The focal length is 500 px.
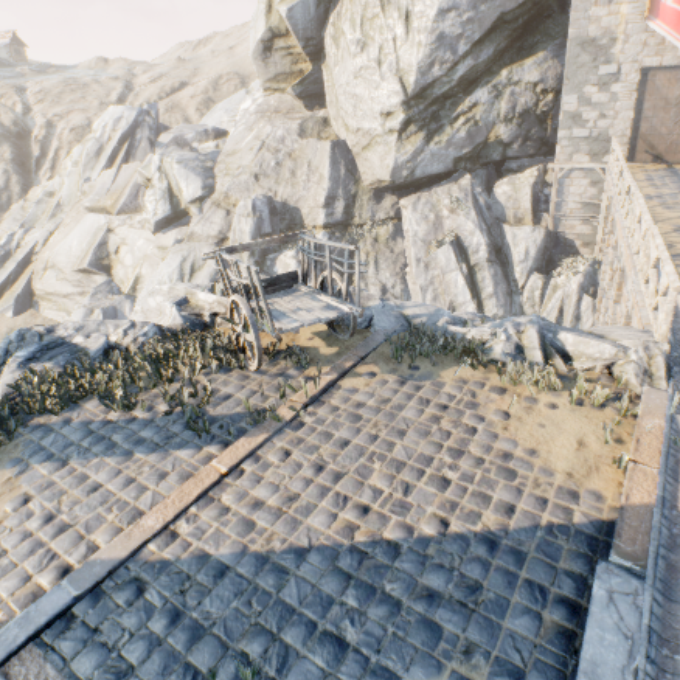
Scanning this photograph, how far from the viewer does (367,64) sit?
24.4m

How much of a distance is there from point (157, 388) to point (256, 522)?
316 cm

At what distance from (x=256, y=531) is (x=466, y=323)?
479 centimetres

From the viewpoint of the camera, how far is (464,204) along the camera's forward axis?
2439 centimetres

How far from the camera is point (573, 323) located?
73.7ft

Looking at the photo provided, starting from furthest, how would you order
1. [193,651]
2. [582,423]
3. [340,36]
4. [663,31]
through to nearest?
1. [340,36]
2. [663,31]
3. [582,423]
4. [193,651]

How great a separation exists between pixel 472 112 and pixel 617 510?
22.7 m

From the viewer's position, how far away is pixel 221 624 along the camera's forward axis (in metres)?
4.34

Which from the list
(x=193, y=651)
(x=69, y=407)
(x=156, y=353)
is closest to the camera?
(x=193, y=651)

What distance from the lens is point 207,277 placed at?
2654cm

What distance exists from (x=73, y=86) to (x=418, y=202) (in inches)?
1890

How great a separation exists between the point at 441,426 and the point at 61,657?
14.0 feet

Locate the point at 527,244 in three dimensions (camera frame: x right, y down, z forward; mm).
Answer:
(9207, -4782, 23677)

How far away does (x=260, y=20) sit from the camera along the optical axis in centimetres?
2981

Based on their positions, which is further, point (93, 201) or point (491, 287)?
point (93, 201)

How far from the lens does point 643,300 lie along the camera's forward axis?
8.74 meters

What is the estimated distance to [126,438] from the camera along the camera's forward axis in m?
6.56

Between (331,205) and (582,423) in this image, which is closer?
(582,423)

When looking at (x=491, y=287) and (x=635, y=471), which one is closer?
(x=635, y=471)

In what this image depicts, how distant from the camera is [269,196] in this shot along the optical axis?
91.4ft

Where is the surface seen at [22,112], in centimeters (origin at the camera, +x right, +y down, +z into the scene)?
(-3144, -2280, 4841)

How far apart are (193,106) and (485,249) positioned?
36375 mm

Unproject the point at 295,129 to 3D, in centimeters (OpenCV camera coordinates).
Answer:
(-265, -1292, 2920)
